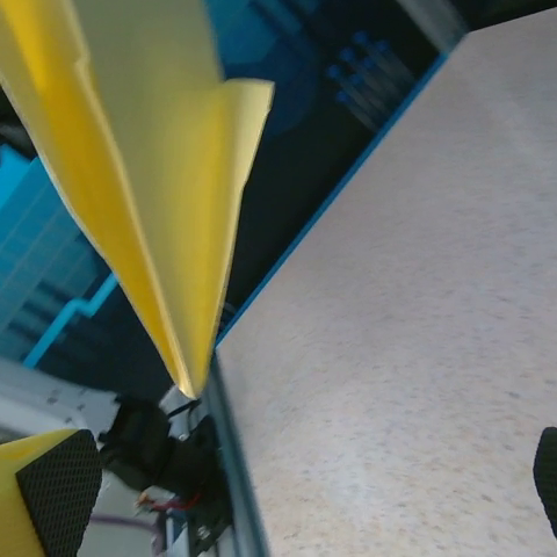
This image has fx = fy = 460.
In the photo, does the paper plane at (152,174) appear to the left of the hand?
Yes
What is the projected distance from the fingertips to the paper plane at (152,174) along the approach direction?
Around 5.1 cm
